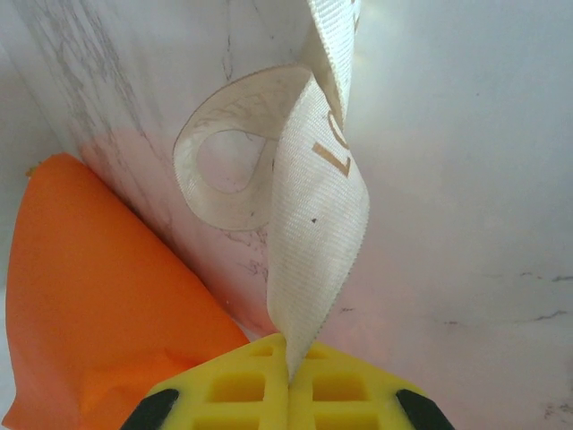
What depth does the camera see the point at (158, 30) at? 134 millimeters.
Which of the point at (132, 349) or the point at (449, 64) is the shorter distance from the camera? The point at (449, 64).
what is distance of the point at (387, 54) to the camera 76 millimeters.
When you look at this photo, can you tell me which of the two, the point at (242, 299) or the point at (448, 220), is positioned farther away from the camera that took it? The point at (242, 299).
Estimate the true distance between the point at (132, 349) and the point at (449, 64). 212 millimeters.
